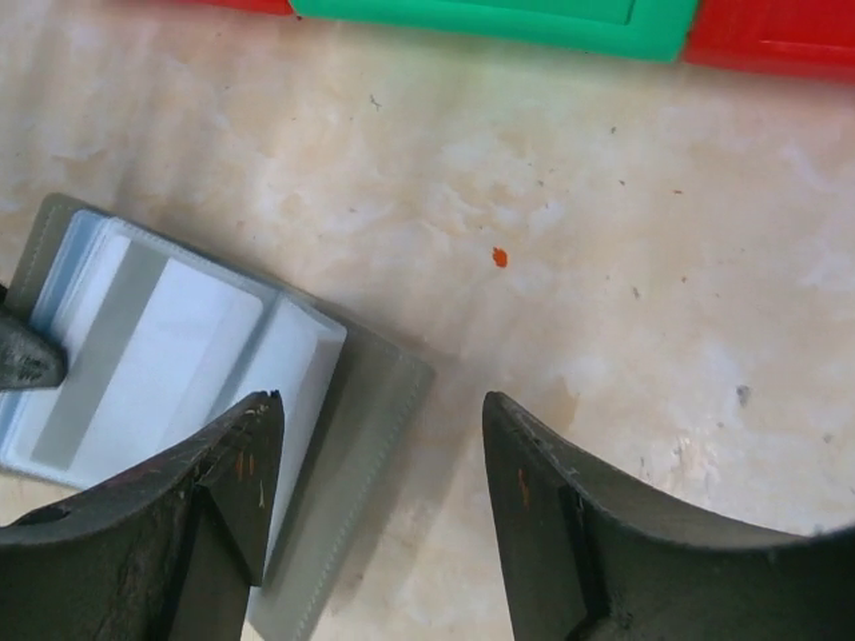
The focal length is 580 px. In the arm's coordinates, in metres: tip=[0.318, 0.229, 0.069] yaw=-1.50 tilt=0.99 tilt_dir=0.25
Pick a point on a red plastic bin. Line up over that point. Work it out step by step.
Red plastic bin: pixel (854, 40)
Spot straight below the gripper: (421, 397)
Offset right in the image ≈ 0.119 m
Offset up in the image ≈ 0.092 m
Image right, in the arm's axes = (cos(yaw), sin(yaw)) = (cos(-1.50), sin(-1.50)) = (0.071, -0.997)
Image up, in the arm's axes = (-sin(yaw), cos(yaw)) = (0.997, 0.071)
Move = offset right * image right + offset up * image up = 0.119 * (0.071, -0.997) + 0.092 * (0.997, 0.071) = (0.100, -0.112) m
Goal = tip + move = (0.318, 0.229) + (0.100, -0.112) = (0.418, 0.117) m
Length of the move = sqrt(0.100^2 + (-0.112)^2) = 0.150 m
Lined up to begin with (within 0.02 m)? 0.150 >= 0.02, so no
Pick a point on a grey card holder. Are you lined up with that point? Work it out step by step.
Grey card holder: pixel (382, 379)
Spot straight below the gripper: (421, 397)
Offset right in the image ≈ -0.014 m
Offset up in the image ≈ 0.006 m
Image right, in the arm's axes = (cos(yaw), sin(yaw)) = (cos(-1.50), sin(-1.50)) = (0.071, -0.997)
Image up, in the arm's axes = (-sin(yaw), cos(yaw)) = (0.997, 0.071)
Move = offset right * image right + offset up * image up = -0.014 * (0.071, -0.997) + 0.006 * (0.997, 0.071) = (0.005, 0.014) m
Goal = tip + move = (0.318, 0.229) + (0.005, 0.014) = (0.323, 0.243) m
Length of the move = sqrt(0.005^2 + 0.014^2) = 0.015 m
Lined up (within 0.02 m)? 0.015 < 0.02, so yes
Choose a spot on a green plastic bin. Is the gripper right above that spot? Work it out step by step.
Green plastic bin: pixel (619, 27)
Spot straight below the gripper: (421, 397)
Offset right in the image ≈ 0.064 m
Offset up in the image ≈ 0.103 m
Image right, in the arm's axes = (cos(yaw), sin(yaw)) = (cos(-1.50), sin(-1.50)) = (0.071, -0.997)
Image up, in the arm's axes = (-sin(yaw), cos(yaw)) = (0.997, 0.071)
Move = offset right * image right + offset up * image up = 0.064 * (0.071, -0.997) + 0.103 * (0.997, 0.071) = (0.107, -0.056) m
Goal = tip + move = (0.318, 0.229) + (0.107, -0.056) = (0.425, 0.173) m
Length of the move = sqrt(0.107^2 + (-0.056)^2) = 0.121 m
Lined up (within 0.02 m)? 0.121 >= 0.02, so no
